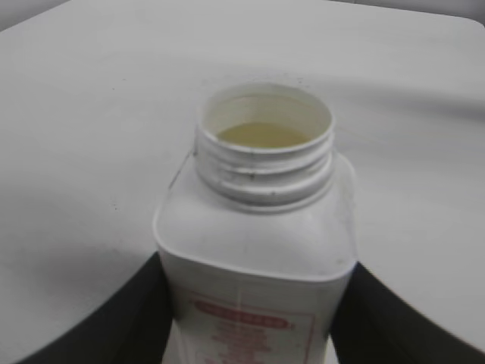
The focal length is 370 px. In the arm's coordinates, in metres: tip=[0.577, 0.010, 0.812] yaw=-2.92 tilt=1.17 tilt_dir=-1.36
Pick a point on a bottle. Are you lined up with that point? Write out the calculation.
Bottle: pixel (253, 223)
Spot straight below the gripper: (251, 279)
Error right in the picture ~ -0.001 m
Error up in the picture ~ -0.004 m
Picture right, in the arm's axes = (cos(yaw), sin(yaw)) = (cos(-2.92), sin(-2.92)) = (-0.976, -0.220)
Picture up, in the arm's axes = (-sin(yaw), cos(yaw)) = (0.220, -0.976)
Move = error right * picture right + error up * picture up = -0.001 * (-0.976, -0.220) + (-0.004) * (0.220, -0.976) = (0.000, 0.004) m
New position = tip + move = (0.577, 0.010) + (0.000, 0.004) = (0.577, 0.014) m
Length of the move = sqrt(0.000**2 + 0.004**2) = 0.004 m
Lined up (within 0.02 m)? 0.004 < 0.02, so yes
